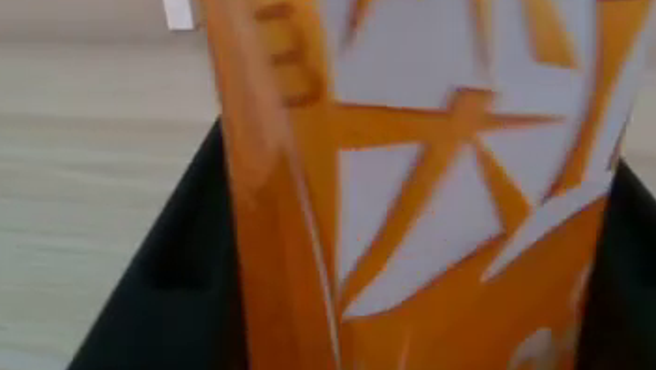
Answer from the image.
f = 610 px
the spot at [139, 174] depth from viewpoint: 253mm
sensor-to-spot at [70, 176] distance: 257mm
distant one of the spot at [88, 133], the spot at [606, 357]: The spot at [88, 133]
farther one between the spot at [62, 99] and the spot at [171, 225]: The spot at [62, 99]
